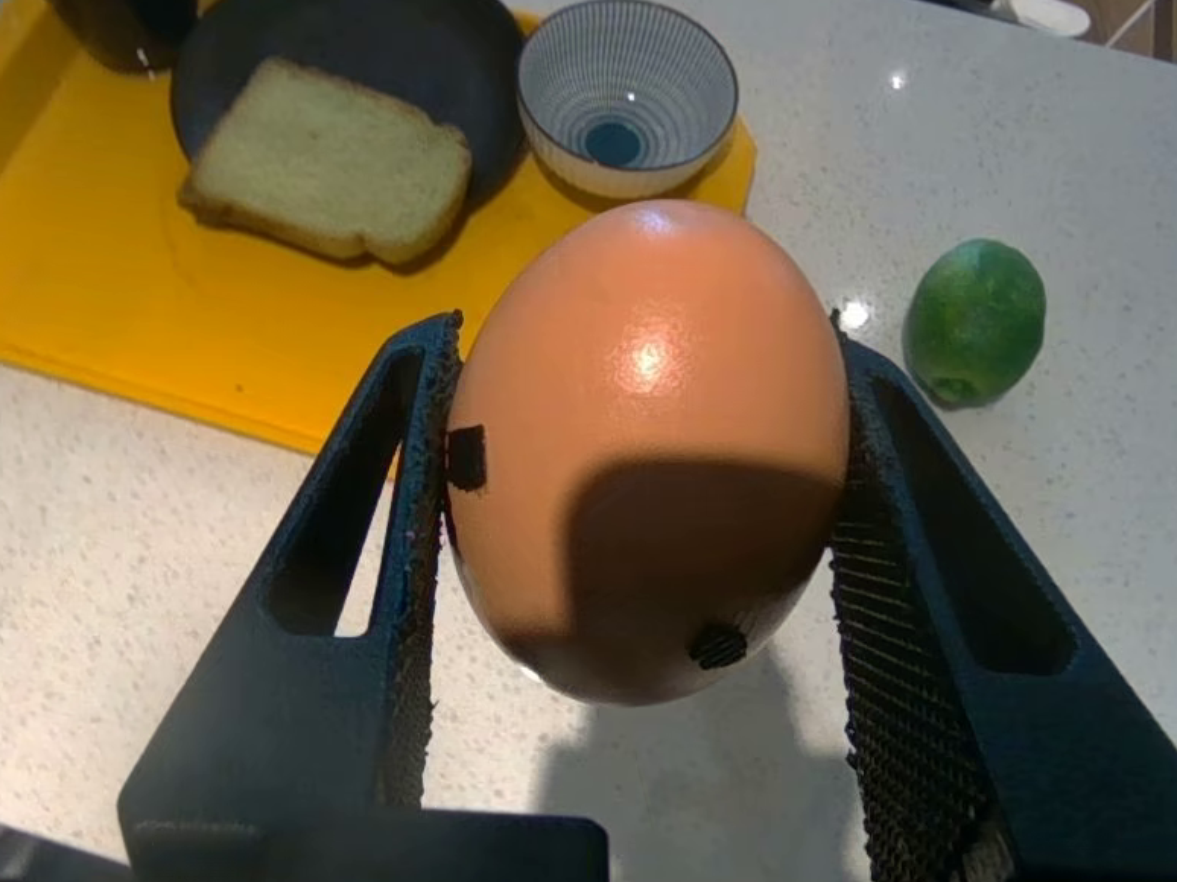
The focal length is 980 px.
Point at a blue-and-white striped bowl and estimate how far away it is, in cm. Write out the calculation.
Pixel: (630, 95)
Opposite edges: (519, 98), (736, 98)
Size in the image = 736 − 519 = 217 px
Real size ≈ 11.2 cm
Distance = focal length × real size ÷ size in the image = 980 × 11.2 ÷ 217 = 50.6 cm
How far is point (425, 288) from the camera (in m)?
0.514
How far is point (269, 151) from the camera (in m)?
0.505
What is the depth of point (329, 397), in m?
0.487
